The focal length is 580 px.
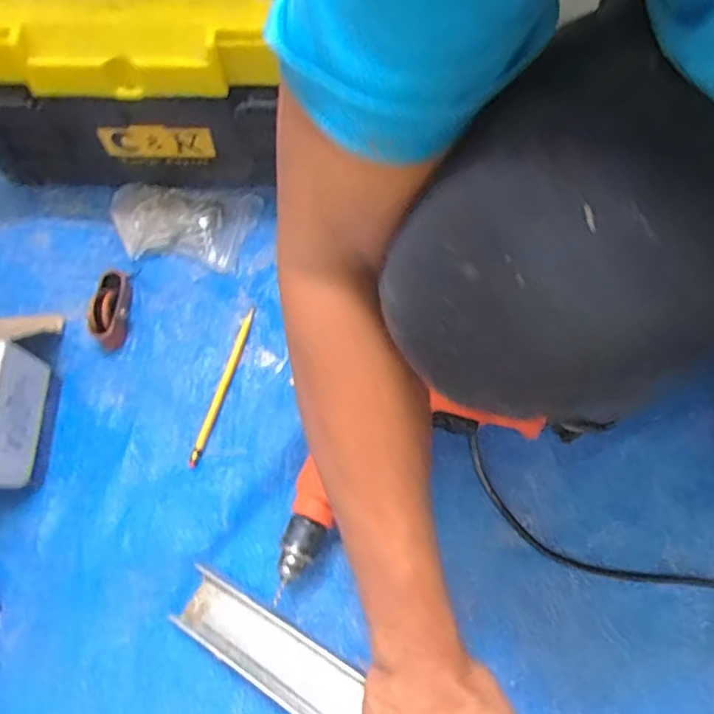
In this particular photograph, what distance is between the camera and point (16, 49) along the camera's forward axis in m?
0.451

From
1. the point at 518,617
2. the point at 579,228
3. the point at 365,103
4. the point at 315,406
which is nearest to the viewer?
the point at 579,228

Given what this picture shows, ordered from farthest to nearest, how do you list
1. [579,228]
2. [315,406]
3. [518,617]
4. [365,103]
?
[518,617] → [315,406] → [365,103] → [579,228]

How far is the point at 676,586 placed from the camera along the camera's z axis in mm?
506

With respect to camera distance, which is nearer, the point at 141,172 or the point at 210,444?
the point at 210,444

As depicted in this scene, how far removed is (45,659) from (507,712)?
36.8 centimetres

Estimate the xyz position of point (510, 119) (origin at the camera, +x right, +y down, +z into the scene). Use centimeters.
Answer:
(6.1, -9.6, 23.2)

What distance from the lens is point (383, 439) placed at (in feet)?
1.079

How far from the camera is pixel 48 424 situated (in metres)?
0.545

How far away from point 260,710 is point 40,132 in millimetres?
542

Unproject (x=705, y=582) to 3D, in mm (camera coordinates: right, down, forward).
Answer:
(306, 198, 506)

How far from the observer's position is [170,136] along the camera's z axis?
55.2 centimetres

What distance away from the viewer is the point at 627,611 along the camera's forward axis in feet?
1.644

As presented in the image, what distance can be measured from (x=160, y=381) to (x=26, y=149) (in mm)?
255

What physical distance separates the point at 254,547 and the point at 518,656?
242 mm

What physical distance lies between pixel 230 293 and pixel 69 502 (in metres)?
0.244

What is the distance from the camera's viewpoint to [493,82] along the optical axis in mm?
217

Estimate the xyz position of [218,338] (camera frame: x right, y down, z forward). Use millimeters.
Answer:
(-138, -18, 578)

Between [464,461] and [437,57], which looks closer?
[437,57]

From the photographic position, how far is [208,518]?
0.512 metres

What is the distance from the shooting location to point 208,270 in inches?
23.50

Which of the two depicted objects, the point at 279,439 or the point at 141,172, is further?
the point at 141,172

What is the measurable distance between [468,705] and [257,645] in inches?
7.40
